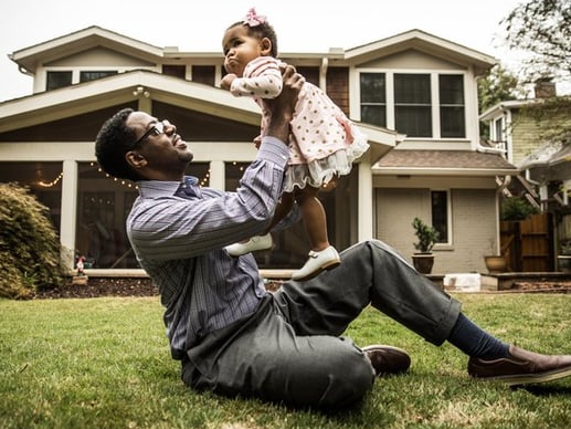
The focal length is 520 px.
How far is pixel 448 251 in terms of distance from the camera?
13.1 metres

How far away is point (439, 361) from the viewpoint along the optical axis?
10.2 feet

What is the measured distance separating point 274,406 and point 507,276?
931 centimetres

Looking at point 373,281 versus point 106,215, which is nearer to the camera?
point 373,281

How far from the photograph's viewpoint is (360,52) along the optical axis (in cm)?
1282

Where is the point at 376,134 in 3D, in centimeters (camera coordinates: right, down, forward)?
(168, -149, 968)

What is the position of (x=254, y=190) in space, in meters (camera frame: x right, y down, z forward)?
(-0.12, -0.09, 1.97)

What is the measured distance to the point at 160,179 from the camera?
7.53ft

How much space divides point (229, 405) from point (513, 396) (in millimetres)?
1179

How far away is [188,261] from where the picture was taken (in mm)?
2148

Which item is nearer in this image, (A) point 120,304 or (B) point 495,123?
(A) point 120,304

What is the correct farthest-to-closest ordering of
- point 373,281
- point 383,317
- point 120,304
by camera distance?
point 120,304 > point 383,317 > point 373,281

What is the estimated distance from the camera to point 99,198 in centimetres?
1286

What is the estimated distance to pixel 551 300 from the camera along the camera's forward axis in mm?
7316

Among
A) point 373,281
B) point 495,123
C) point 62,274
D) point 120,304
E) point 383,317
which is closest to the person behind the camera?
point 373,281

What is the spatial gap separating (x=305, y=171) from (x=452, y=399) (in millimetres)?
1247

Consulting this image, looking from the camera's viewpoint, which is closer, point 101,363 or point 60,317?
point 101,363

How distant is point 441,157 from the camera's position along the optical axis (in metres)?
12.9

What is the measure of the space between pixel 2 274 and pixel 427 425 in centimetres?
771

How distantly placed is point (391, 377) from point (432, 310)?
56 cm

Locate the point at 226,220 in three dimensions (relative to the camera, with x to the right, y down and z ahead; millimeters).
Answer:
(-214, 22, 1909)

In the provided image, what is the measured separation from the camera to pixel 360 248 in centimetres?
242

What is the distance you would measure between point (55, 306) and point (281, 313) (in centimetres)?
529
